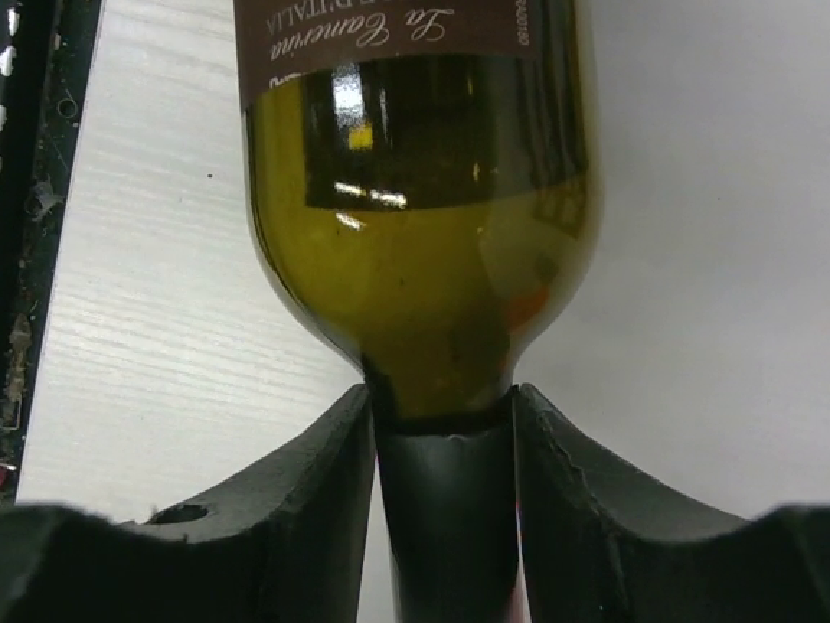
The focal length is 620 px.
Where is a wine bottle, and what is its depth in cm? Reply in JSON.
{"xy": [424, 201], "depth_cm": 10.0}
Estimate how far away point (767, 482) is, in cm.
22.5
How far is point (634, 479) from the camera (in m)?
0.089
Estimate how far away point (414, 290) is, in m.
0.104
